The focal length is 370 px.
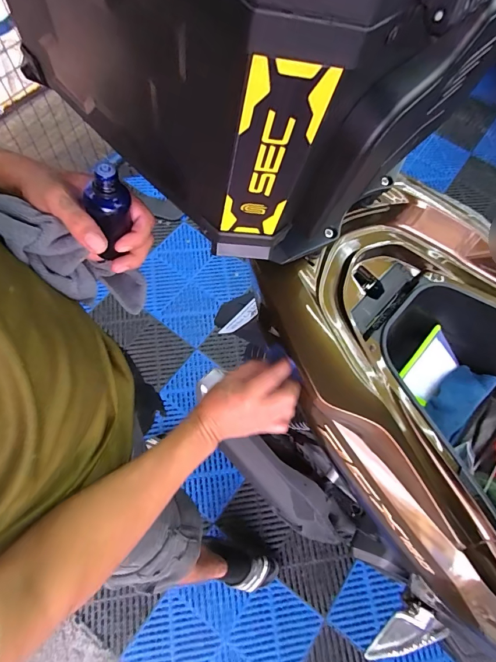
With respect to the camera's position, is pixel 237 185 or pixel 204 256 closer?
pixel 237 185

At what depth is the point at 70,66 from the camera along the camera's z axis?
0.299m

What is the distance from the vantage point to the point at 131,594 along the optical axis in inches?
42.05

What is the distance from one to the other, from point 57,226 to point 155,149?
101mm

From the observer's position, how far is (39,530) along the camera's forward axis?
1.090 feet

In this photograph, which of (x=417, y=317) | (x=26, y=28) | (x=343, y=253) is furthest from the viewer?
(x=417, y=317)

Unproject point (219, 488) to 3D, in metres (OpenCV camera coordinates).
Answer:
(-0.092, 0.500, 1.188)

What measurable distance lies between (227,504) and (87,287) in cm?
100.6

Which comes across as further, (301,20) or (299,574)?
(299,574)

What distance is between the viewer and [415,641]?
2.256 ft

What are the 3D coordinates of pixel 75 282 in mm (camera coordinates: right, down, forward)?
(-157, -44, 340)

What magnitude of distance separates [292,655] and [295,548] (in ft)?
0.832

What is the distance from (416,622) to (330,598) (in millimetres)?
429

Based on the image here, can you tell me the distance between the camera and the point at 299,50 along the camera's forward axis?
170 mm

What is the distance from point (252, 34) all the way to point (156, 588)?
0.744 meters

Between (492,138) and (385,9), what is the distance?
2451 millimetres

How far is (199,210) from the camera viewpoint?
31.1 centimetres

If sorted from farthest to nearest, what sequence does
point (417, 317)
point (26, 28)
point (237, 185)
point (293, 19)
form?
point (417, 317)
point (26, 28)
point (237, 185)
point (293, 19)

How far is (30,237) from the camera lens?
0.293m

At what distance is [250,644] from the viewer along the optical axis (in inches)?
40.44

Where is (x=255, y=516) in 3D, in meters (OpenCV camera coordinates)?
(0.023, 0.572, 1.155)

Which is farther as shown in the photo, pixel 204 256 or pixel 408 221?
pixel 204 256

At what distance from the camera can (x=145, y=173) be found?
0.335 meters
